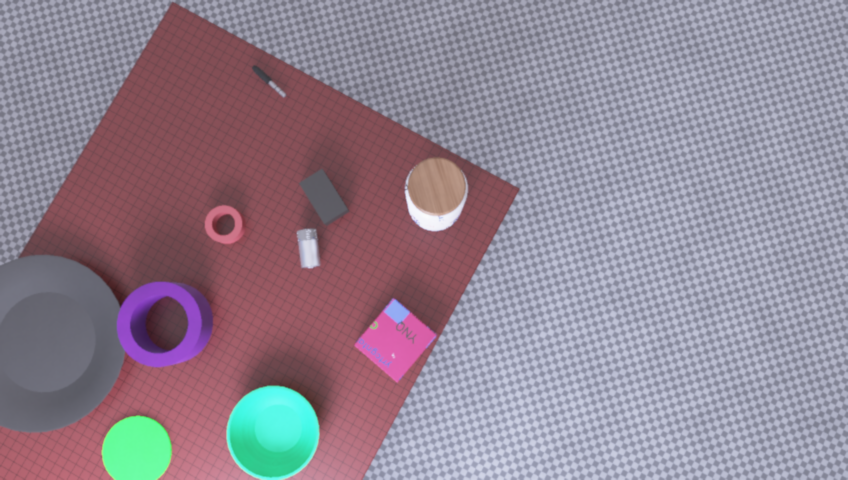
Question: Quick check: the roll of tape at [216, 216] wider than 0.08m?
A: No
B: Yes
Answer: A

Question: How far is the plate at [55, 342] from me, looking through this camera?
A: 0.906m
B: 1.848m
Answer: A

